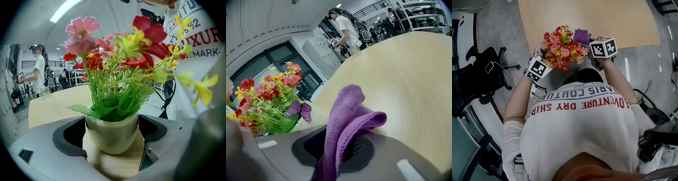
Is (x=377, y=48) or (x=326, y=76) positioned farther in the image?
(x=326, y=76)

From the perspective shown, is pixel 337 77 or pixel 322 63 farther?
pixel 322 63

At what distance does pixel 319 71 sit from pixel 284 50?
1644 millimetres

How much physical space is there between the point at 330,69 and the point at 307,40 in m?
1.236

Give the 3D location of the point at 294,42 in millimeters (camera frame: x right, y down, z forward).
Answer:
(-1583, -1790, 1663)

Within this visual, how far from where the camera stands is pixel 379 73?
22.1 centimetres

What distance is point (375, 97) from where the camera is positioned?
0.521ft

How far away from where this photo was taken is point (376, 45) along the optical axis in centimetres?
52.5

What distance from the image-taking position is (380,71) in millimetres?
229

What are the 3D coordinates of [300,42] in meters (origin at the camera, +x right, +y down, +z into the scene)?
(-1.409, -1.809, 1.762)

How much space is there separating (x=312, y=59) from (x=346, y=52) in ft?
8.098

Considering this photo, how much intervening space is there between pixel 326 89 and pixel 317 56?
1.922m

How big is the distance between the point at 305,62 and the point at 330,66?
1082 mm

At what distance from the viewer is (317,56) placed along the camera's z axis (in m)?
1.844

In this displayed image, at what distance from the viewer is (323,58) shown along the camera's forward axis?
1.845 metres

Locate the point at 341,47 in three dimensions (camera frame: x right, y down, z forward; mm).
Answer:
(173, -2422, 3166)

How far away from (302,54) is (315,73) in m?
0.883

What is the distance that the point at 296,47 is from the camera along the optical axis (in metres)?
1.792

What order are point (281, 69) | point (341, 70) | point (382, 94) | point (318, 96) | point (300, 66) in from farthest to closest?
point (300, 66), point (281, 69), point (341, 70), point (318, 96), point (382, 94)

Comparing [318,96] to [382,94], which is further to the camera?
[318,96]

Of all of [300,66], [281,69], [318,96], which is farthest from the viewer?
[300,66]

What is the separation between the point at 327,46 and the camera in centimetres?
216.8

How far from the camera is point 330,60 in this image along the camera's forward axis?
2.085 m
